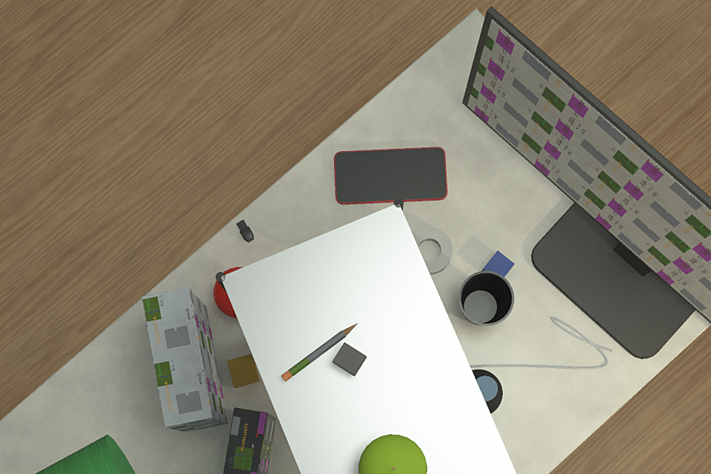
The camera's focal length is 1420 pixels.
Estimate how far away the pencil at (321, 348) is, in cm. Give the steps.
Real span ≈ 9.1 cm
Opposite edges: (282, 378), (357, 323)
Apparent span = √((357 - 282)² + (378 - 323)²) = 93 px
Depth = focal length · real span / apparent span = 1420 · 9.1 / 93 = 138.9 cm
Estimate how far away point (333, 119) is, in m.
2.808
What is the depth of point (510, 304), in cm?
184.6
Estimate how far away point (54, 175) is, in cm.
279.2
